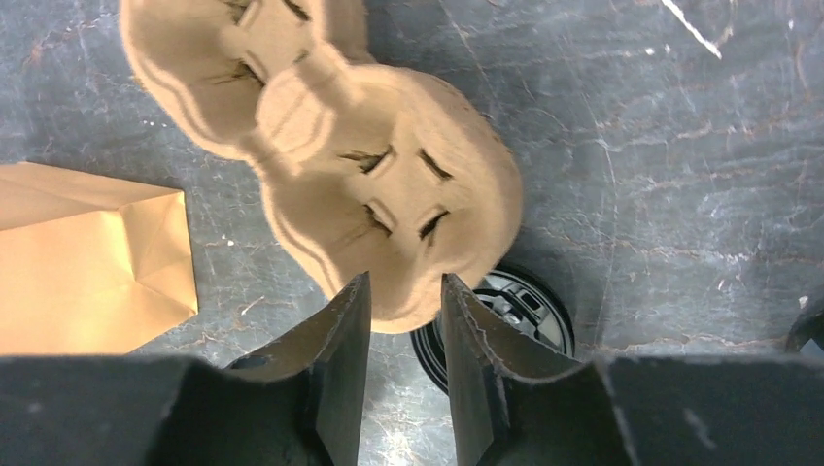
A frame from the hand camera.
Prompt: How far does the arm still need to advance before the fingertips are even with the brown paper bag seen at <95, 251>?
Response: roughly 8.2 centimetres

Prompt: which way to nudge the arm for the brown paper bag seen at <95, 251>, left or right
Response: left

